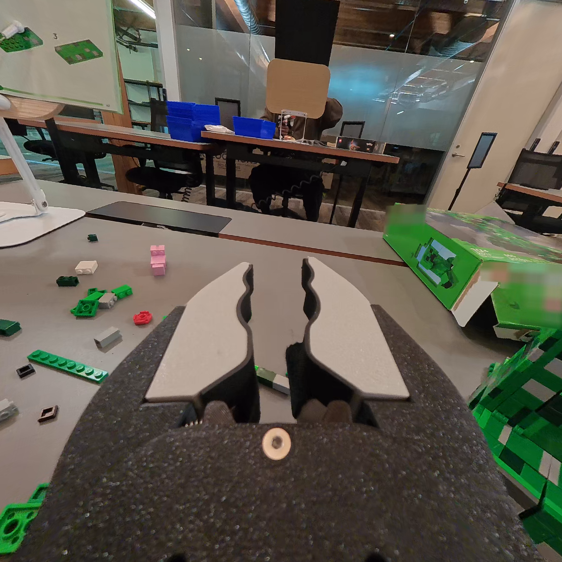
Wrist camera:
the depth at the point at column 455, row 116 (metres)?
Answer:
3.09 m
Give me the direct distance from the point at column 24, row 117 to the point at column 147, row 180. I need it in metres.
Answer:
2.01 m
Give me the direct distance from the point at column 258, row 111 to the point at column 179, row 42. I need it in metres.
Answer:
1.19 m
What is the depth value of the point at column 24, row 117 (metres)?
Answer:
0.30 m
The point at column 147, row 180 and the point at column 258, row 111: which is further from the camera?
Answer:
The point at column 258, row 111
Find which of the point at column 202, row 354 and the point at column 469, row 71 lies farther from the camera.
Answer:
The point at column 469, row 71
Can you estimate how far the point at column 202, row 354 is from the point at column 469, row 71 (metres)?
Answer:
4.43 m
